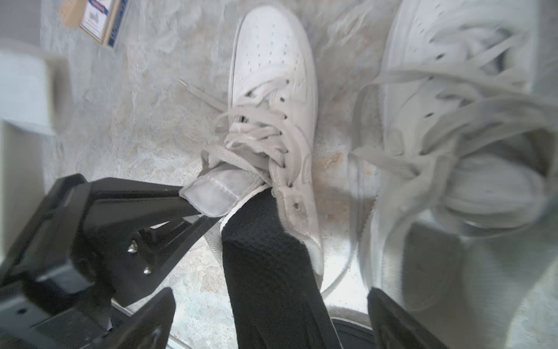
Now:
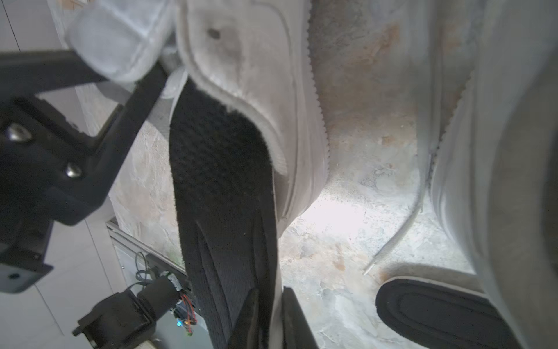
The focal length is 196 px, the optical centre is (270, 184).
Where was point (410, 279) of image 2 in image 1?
[337, 319]
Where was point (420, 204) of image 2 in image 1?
[349, 265]
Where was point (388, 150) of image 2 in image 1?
[331, 224]
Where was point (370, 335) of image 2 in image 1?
out of view
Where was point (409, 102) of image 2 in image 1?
[345, 197]
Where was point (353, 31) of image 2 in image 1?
[317, 146]
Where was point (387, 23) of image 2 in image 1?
[337, 149]
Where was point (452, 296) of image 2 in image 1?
[362, 332]
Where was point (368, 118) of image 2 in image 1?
[320, 200]
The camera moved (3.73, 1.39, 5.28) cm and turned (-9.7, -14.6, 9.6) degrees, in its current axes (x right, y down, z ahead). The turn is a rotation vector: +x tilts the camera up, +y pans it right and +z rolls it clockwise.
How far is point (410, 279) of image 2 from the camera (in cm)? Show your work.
Same point in image 1: (337, 319)
Lens distortion: small, but non-square pixels can throw off triangulation
Depth by eye: about 16.6 cm
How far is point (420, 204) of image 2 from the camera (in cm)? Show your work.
Same point in image 1: (349, 265)
Lens distortion: small, but non-square pixels can throw off triangulation
Depth by eye: about 15.2 cm
